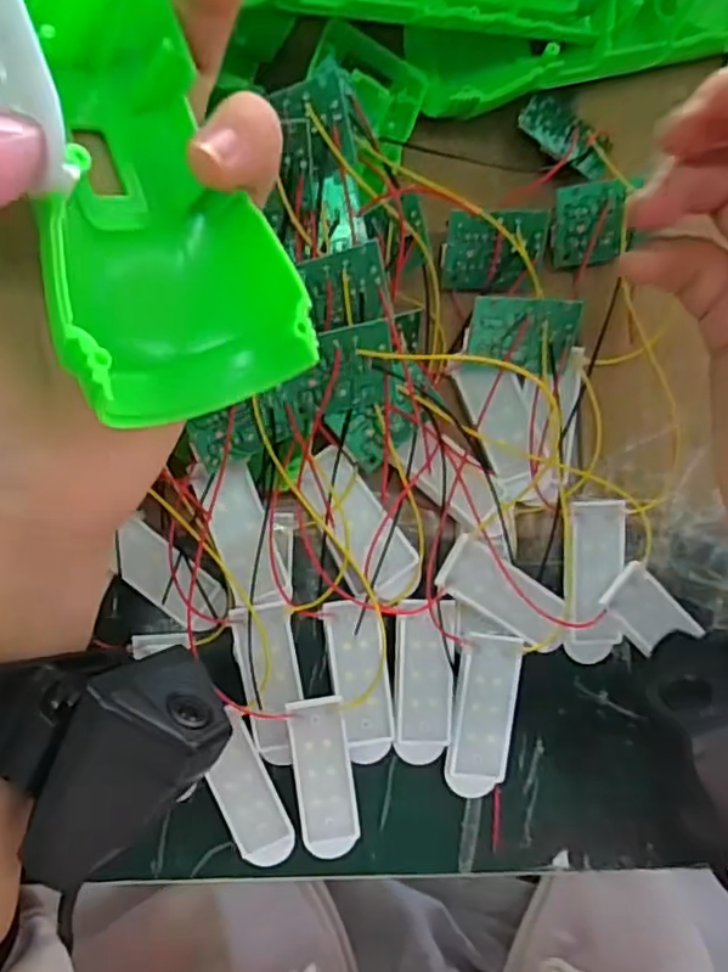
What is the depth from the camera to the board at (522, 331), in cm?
25.2
